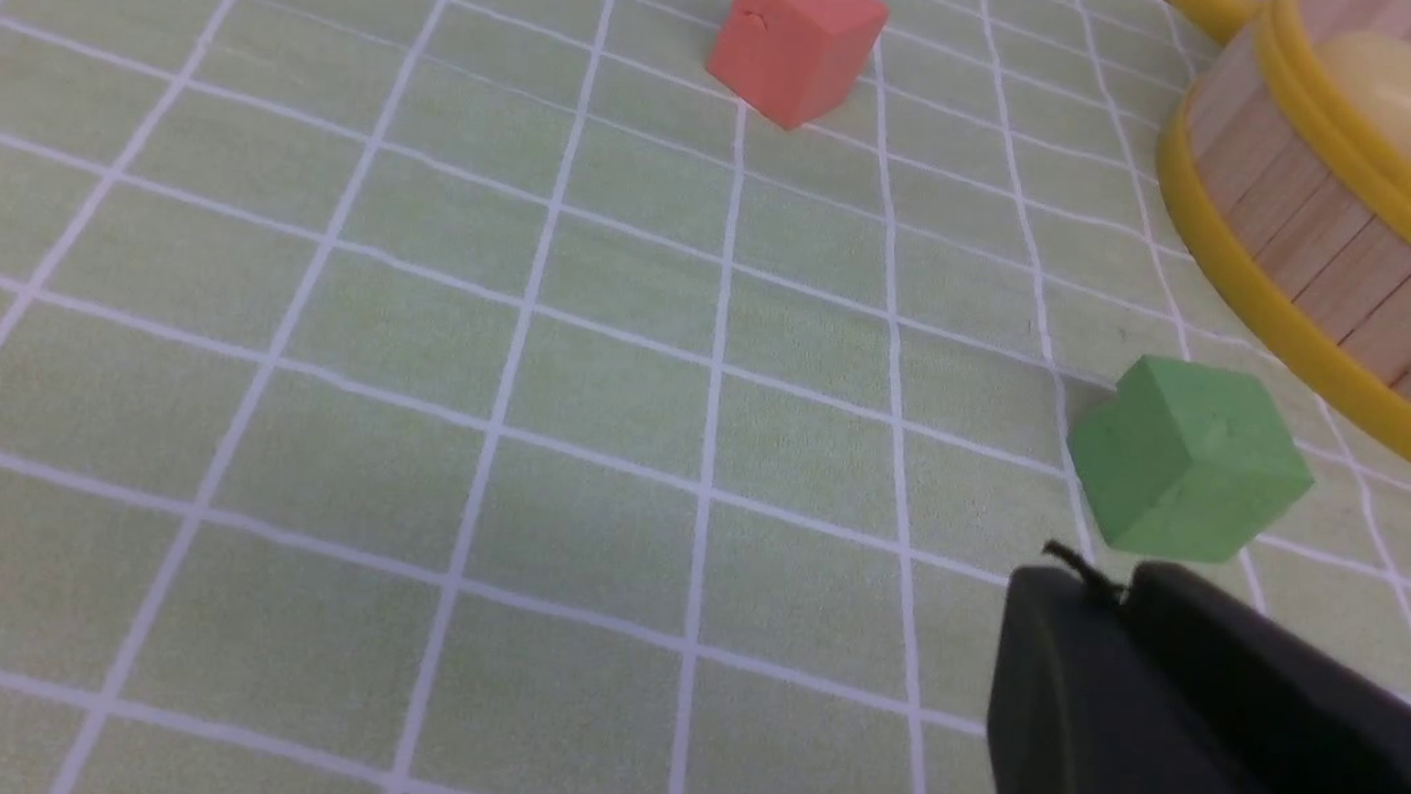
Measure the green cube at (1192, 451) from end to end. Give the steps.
Real span ≈ 5.3 cm
Edges: (1100, 531), (1265, 390)
Span in pixels = √((1265 - 1100)² + (531 - 390)²) = 217 px
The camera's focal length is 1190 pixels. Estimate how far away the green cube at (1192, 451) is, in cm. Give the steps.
Depth = focal length · real span / span in pixels = 1190 · 5.3 / 217 = 29.1 cm
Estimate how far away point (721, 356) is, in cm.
29.1
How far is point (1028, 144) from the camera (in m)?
0.411
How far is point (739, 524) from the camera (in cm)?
25.7
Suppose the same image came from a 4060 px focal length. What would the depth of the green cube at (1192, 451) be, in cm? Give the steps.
Depth = focal length · real span / span in pixels = 4060 · 5.3 / 217 = 99.2 cm
